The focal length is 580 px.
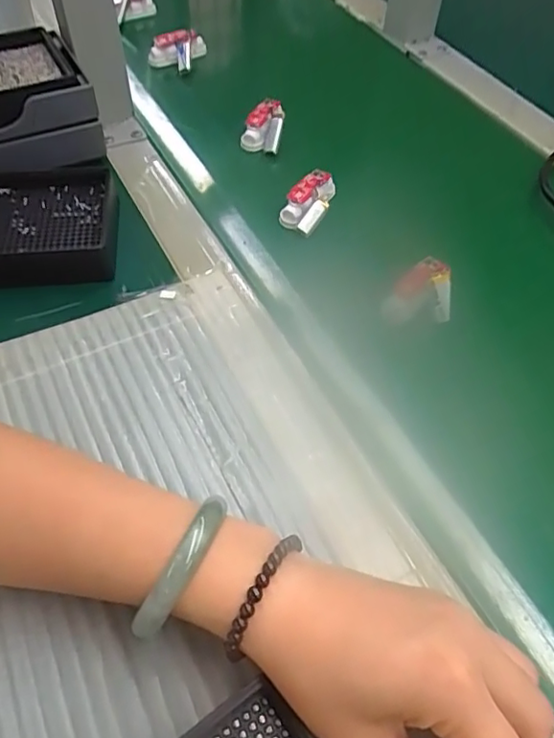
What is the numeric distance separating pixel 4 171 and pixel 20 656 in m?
0.330

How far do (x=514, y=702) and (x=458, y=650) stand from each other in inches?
1.19

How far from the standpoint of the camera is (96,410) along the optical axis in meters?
0.334

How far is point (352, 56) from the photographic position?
2.337 ft

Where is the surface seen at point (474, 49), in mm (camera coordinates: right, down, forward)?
(215, -348, 626)

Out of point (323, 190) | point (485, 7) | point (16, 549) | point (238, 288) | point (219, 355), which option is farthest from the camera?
point (485, 7)

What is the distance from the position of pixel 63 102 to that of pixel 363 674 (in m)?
0.416

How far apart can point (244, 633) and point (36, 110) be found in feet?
1.261

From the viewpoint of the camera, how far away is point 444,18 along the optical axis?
0.593 meters

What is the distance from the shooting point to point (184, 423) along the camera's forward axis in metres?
0.333

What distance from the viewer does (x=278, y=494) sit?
0.307 metres

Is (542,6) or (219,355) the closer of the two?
(219,355)

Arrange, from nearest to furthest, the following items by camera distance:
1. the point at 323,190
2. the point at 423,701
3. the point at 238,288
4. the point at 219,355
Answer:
the point at 423,701, the point at 219,355, the point at 238,288, the point at 323,190

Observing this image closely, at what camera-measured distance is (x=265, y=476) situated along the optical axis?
31.3 cm

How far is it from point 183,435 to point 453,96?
0.501 m

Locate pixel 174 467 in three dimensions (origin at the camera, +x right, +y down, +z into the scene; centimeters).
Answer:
(-5.6, 5.4, 31.6)

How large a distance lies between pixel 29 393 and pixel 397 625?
9.83 inches

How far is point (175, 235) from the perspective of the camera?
0.418m

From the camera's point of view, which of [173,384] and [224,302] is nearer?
[173,384]

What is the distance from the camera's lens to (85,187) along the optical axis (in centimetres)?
42.6

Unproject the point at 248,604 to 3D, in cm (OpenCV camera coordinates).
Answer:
(-1.1, 9.0, 22.0)

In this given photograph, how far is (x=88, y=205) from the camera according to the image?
1.378ft

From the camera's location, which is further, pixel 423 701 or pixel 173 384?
pixel 173 384
